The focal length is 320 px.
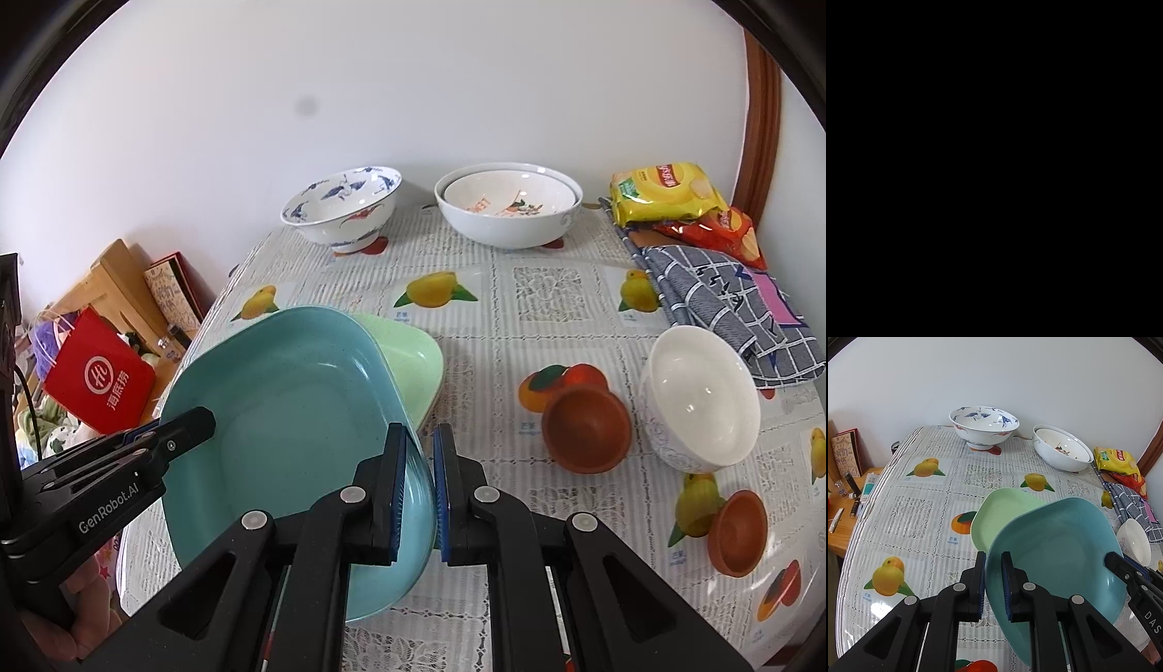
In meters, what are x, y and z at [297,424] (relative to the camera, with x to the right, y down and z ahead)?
(-0.059, 0.035, 0.144)

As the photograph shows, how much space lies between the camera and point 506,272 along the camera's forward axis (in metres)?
0.34

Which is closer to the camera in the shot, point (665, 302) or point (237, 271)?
point (665, 302)

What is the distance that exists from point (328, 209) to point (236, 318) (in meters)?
0.23

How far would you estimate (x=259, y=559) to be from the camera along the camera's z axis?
5.1 centimetres

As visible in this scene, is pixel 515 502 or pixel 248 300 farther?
pixel 248 300

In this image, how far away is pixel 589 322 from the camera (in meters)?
0.29

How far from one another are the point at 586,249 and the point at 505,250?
0.370ft

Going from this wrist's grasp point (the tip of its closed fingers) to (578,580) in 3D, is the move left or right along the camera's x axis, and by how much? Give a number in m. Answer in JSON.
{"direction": "right", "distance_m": 0.032}

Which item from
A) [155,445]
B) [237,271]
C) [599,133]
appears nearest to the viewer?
[155,445]

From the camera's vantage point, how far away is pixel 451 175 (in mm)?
412

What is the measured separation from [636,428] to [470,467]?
209 mm

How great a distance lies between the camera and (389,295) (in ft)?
1.15

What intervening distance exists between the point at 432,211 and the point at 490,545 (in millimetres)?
492

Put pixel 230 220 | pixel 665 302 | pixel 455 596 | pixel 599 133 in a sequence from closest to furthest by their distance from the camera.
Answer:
pixel 455 596 < pixel 665 302 < pixel 599 133 < pixel 230 220

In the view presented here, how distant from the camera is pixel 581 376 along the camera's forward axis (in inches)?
10.10

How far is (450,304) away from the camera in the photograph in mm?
334

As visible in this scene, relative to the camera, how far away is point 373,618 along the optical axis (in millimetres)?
164

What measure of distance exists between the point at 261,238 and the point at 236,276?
0.521ft

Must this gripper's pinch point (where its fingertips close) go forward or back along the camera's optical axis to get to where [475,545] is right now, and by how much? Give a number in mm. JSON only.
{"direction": "back", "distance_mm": 66}

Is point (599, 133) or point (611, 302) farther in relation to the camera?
point (599, 133)

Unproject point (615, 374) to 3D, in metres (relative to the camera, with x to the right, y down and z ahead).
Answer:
(0.178, 0.020, 0.250)

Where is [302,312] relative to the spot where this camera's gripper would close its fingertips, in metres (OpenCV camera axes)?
(-0.057, -0.056, 0.015)

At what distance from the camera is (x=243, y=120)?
1.270 ft

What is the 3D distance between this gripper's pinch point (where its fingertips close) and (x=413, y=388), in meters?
0.14

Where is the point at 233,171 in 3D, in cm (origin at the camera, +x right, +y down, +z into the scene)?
(-35.8, -34.9, 46.5)

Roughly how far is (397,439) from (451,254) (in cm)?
33.0
